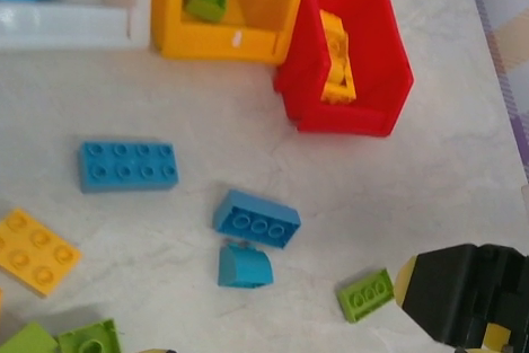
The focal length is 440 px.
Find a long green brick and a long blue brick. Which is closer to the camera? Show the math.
Long green brick: pixel (360, 299), depth ≈ 41.6 cm
Long blue brick: pixel (109, 165), depth ≈ 30.2 cm
Compare the depths: 30.2 < 41.6
Closer to the camera: long blue brick
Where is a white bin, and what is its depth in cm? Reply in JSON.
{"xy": [102, 12], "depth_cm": 30.7}
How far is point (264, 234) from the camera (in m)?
0.366
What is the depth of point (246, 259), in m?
0.337
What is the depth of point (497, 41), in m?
0.826
